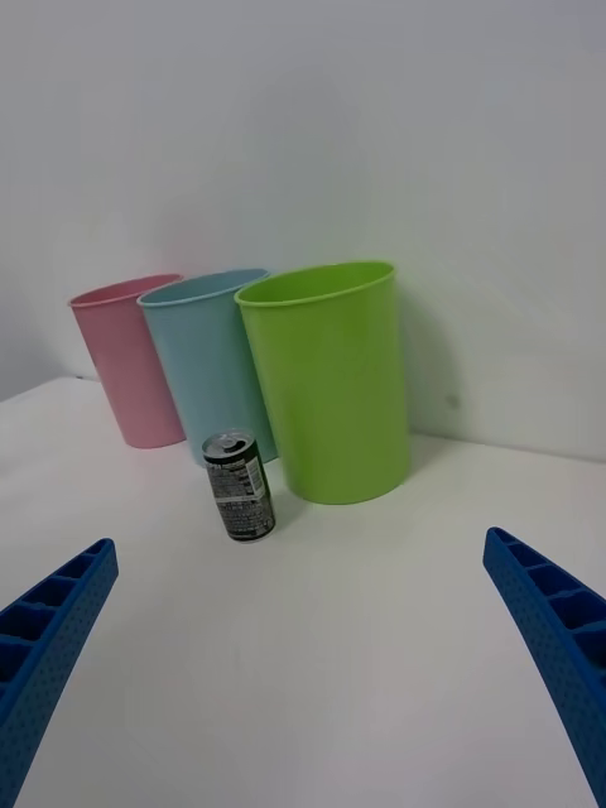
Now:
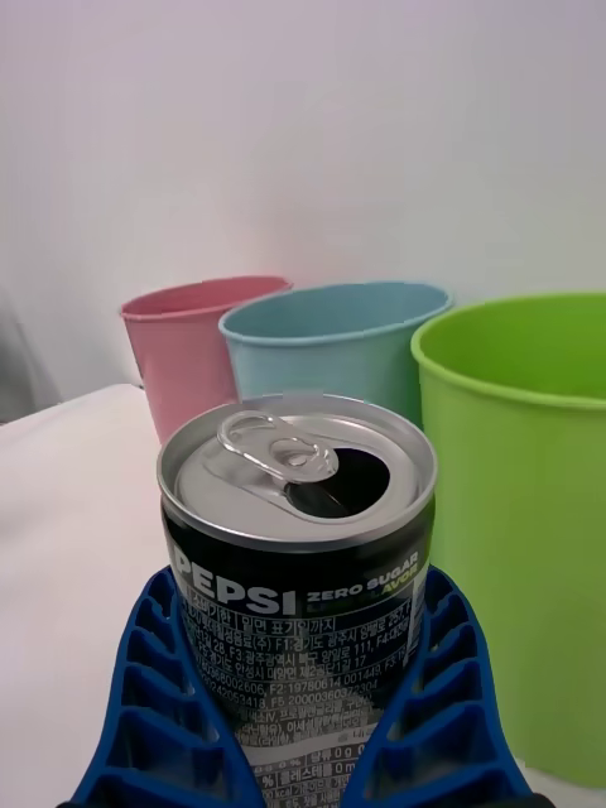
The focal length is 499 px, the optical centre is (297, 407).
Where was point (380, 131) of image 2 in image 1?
[221, 179]
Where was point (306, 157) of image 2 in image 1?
[180, 194]
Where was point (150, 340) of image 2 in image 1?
[93, 319]
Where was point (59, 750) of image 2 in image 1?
[72, 552]
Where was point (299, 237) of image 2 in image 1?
[184, 246]
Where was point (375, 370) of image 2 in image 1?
[224, 313]
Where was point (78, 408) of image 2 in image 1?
[28, 399]
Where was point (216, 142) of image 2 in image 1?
[119, 185]
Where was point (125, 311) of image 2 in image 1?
[72, 302]
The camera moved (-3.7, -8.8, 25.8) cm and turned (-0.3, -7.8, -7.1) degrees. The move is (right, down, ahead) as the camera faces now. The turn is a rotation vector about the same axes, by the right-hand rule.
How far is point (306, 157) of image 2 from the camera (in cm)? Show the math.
Same point in image 1: (180, 194)
Lens distortion: small
With the camera's turn undone = (180, 194) rotated by (0.3, 7.8, 7.1) degrees = (276, 186)
Shift in x = 276 - 306 = -30 px
Pixels from centre = 276 - 297 = -21 px
Depth = (focal length * move right - pixels from centre * move ahead) / shift = (499 * (-3.7) - (-21) * 25.8) / (-30) = (-1846.3 - (-541.8)) / (-30) = -1304.5 / (-30) = 43.5 cm
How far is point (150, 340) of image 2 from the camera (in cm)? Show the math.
Same point in image 1: (93, 319)
Lens distortion: small
With the camera's turn undone = (93, 319) rotated by (0.3, 7.8, 7.1) degrees = (180, 301)
Shift in y = 301 - 340 = -39 px
Pixels from centre = 301 - 407 = -106 px
Depth = (focal length * move down - pixels from centre * move ahead) / shift = (499 * (-8.8) - (-106) * 25.8) / (-39) = (-4391.2 - (-2734.8)) / (-39) = -1656.4 / (-39) = 42.5 cm
